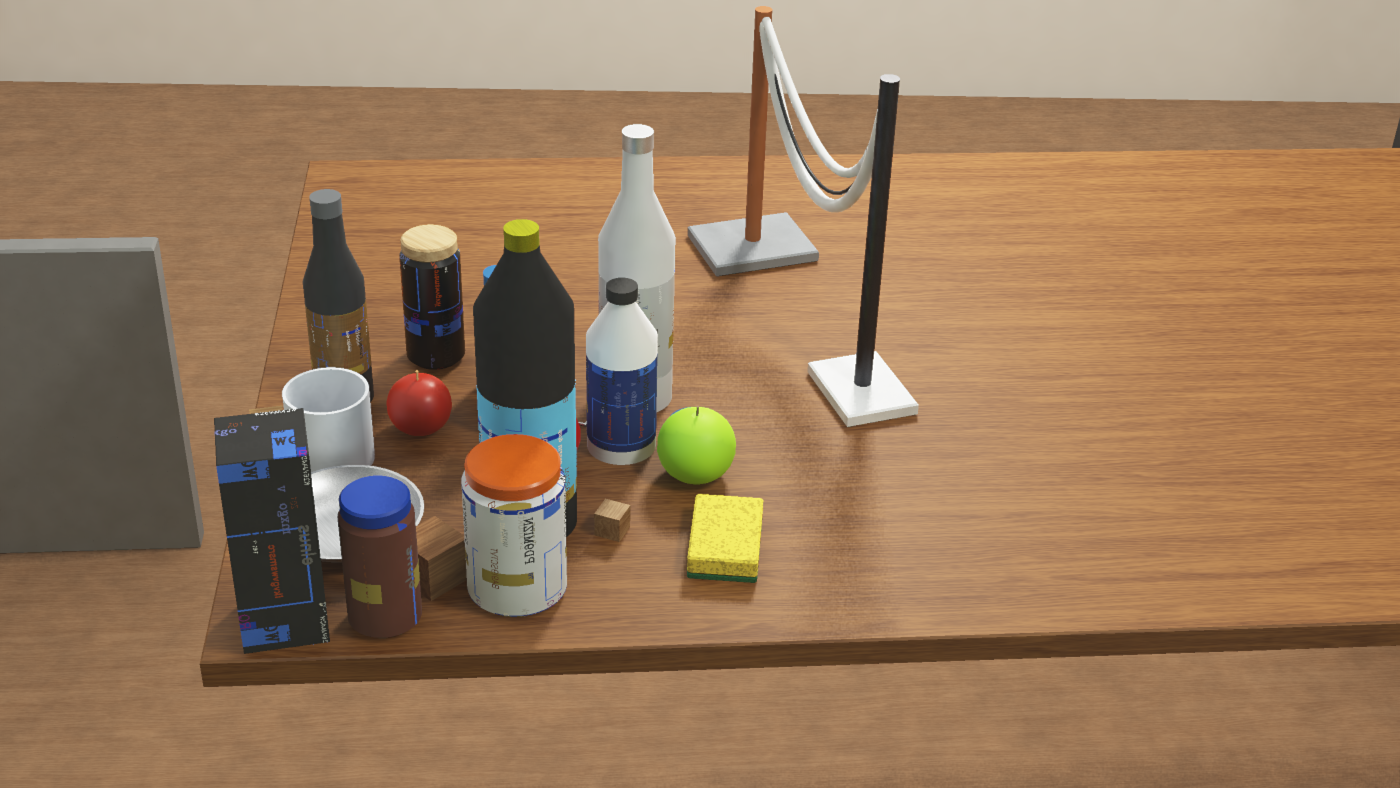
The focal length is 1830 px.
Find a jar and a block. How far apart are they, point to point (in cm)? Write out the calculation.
Jar: pixel (379, 556), depth ≈ 151.8 cm
Block: pixel (440, 557), depth ≈ 160.3 cm
Offset across the image ≈ 4.0 cm
Depth offset = 160.3 − 151.8 = 8.5 cm
Distance = √(offset across the image² + depth offset²) = √(4.0² + 8.5²) = 9.4 cm
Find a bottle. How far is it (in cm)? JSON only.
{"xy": [621, 379], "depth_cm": 174.1}
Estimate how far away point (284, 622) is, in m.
1.544
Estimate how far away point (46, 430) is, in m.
2.929
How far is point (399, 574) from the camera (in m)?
1.537
